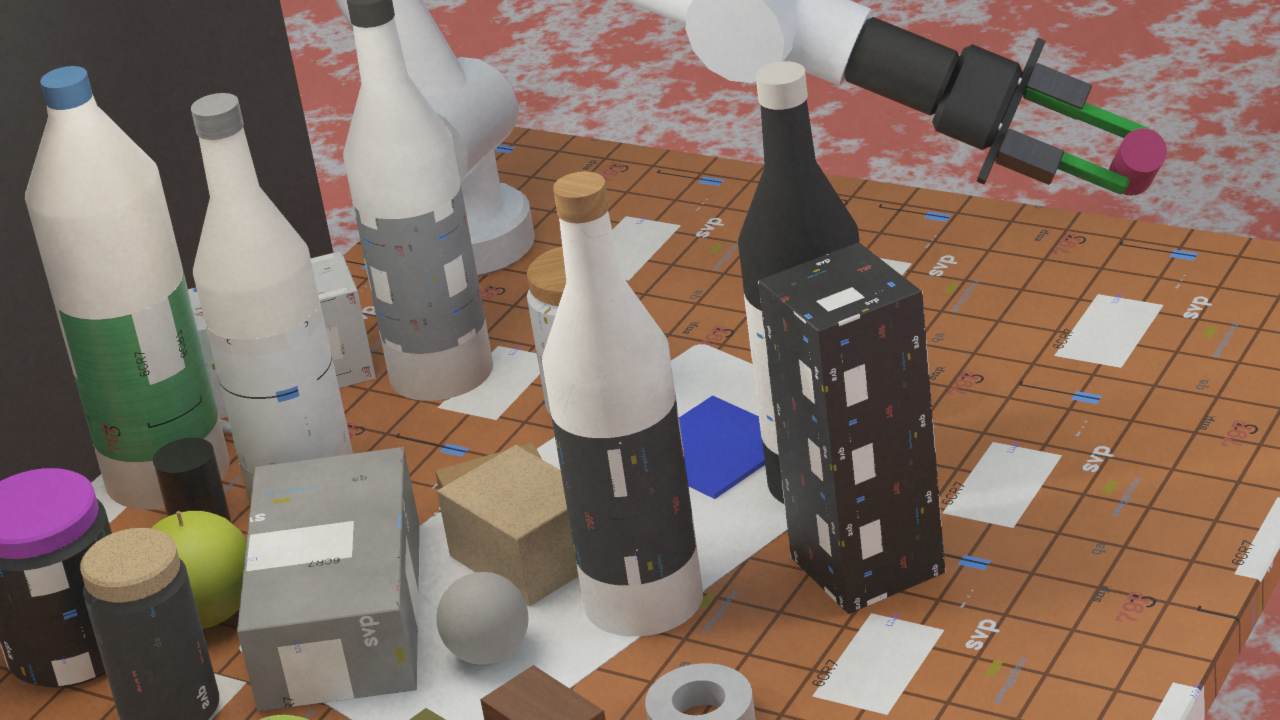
**Question:** Is the jar at pixel x=48, y=576 less than 3.9 ft out from the lens?
**Answer:** nope

**Question:** Estimate depth: the bottle at pixel x=412, y=222. In feet, please. Roughly is fine.
**Answer:** It's about 6 ft away.

**Question:** What's the distance from my viewpoint to the box at pixel x=512, y=523? In feet, please. Roughly is fine.
**Answer:** About 6 ft.

**Question:** Point x=455, y=473 — depth? In feet, please. Roughly is fine.
**Answer:** 6 ft.

**Question:** Checking: how far is point x=301, y=698 from my camera right now? In feet, please. Roughly is fine.
**Answer:** 6 ft from the camera.

**Question:** Measure how far the jar at pixel x=48, y=576 and the box at pixel x=512, y=523 are from each other. In feet, please. Roughly is fine.
**Answer:** That's roughly 1 ft.

**Question:** How far from the camera would you say point x=174, y=430 is? In feet, please. Roughly is fine.
**Answer:** 6 ft, roughly.

**Question:** distance from camera to point x=707, y=700? In feet, please. Roughly is fine.
**Answer:** It's roughly 6 ft from the lens.

